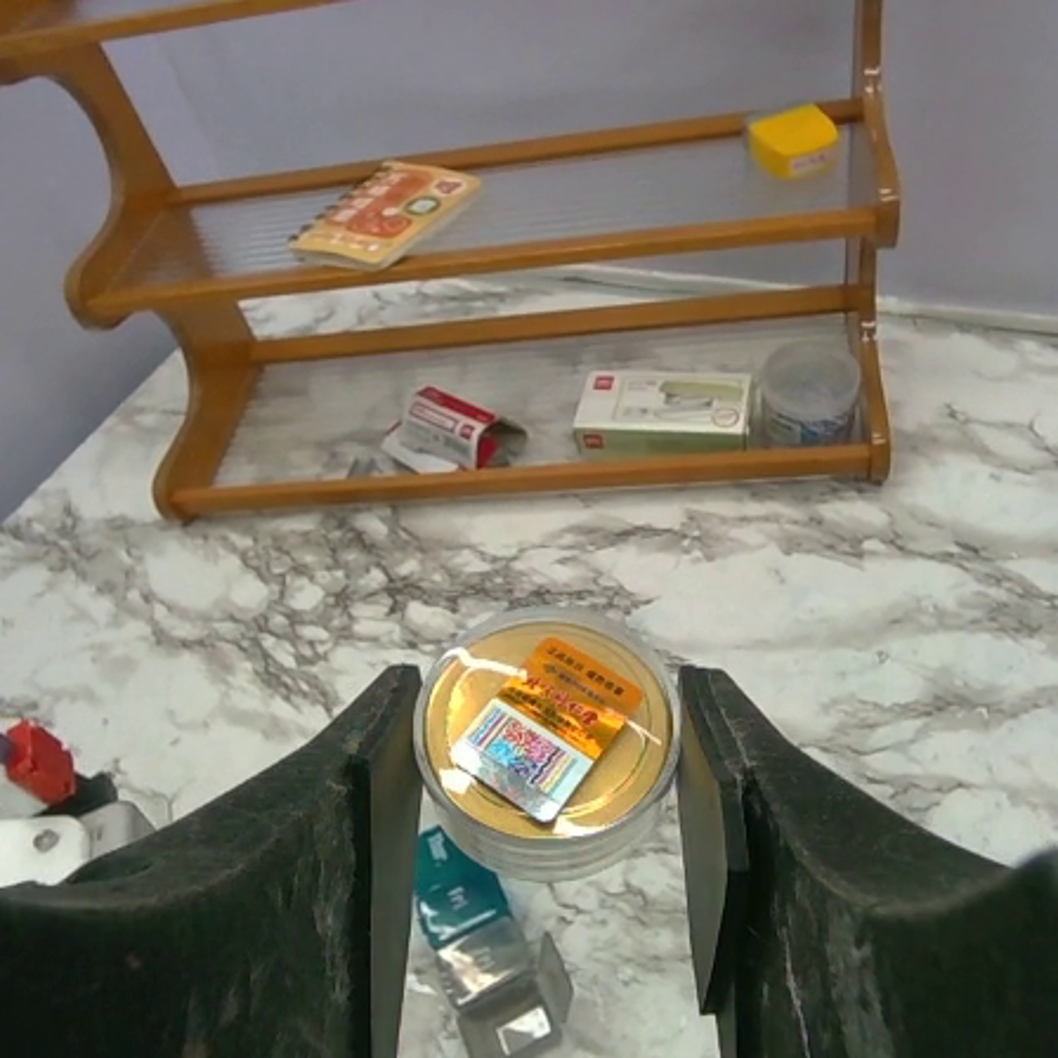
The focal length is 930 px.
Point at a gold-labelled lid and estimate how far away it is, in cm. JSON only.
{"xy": [627, 773], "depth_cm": 13.1}
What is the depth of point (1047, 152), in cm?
58.5
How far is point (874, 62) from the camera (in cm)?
51.3
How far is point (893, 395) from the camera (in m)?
0.63
